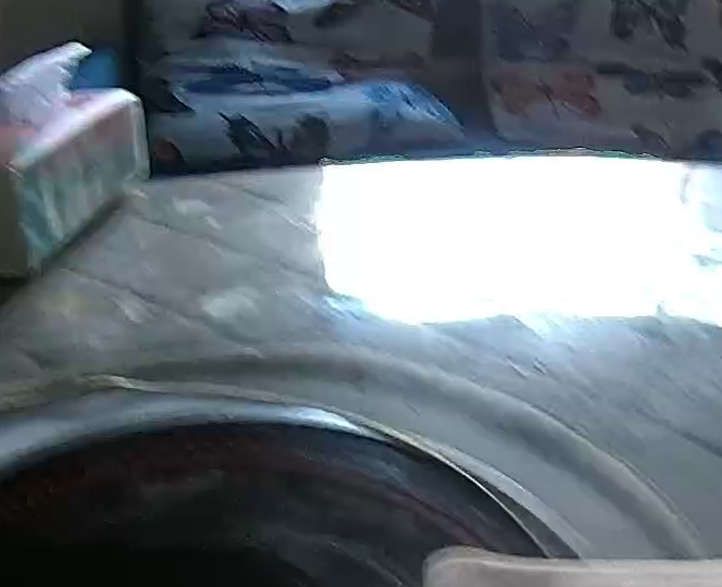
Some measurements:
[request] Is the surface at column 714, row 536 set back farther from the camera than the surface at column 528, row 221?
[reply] No
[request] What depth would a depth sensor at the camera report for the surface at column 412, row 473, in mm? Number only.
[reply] 233
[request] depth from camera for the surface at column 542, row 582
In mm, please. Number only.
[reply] 174
